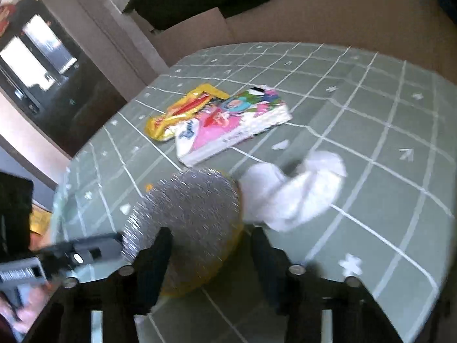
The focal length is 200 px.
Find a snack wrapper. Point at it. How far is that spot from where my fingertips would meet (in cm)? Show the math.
Where the fingertips would meet: at (211, 234), depth ~ 12.9 cm
Snack wrapper: at (159, 128), depth ~ 24.1 cm
Ahead = object depth - fingertip depth = 24.1 - 12.9 = 11.2 cm
Right of the fingertips ~ -6.5 cm
Down from the fingertips ~ -10.0 cm
Distance = sqrt(ahead**2 + right**2 + down**2) = sqrt(11.2**2 + (-6.5)**2 + (-10.0)**2) = 16.4 cm
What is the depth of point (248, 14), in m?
0.297
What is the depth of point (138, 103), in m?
0.408
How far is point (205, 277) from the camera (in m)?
0.110
